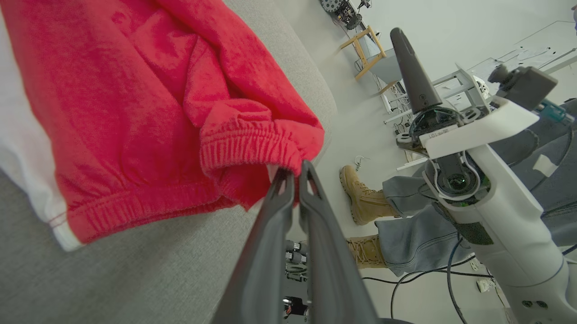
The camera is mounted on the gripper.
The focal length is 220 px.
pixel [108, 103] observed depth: 13 cm.
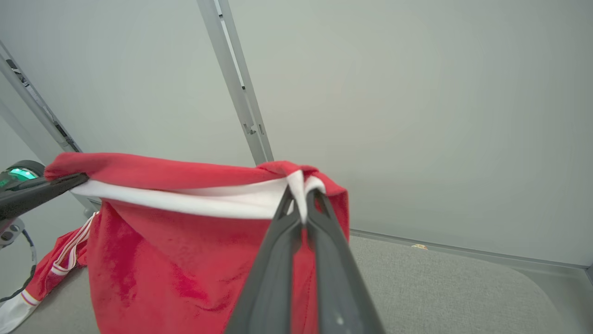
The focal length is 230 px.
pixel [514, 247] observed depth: 64 cm.
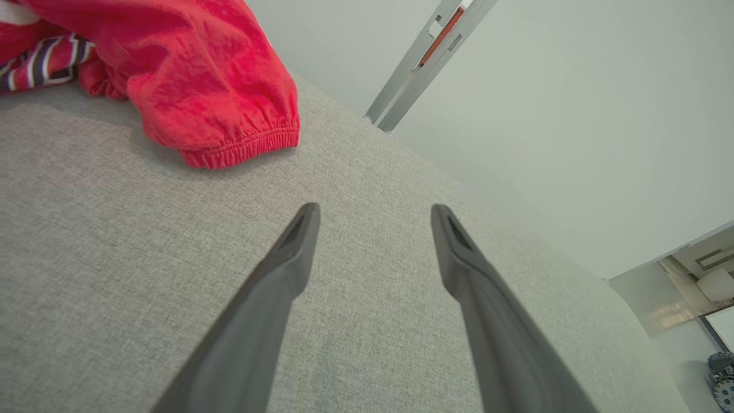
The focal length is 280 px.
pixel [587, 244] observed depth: 87 cm.
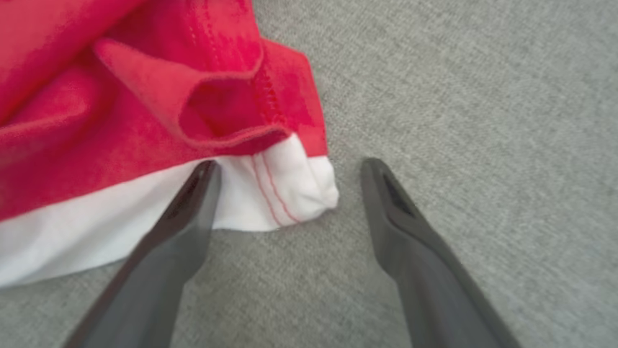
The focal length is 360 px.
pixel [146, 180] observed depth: 9 cm.
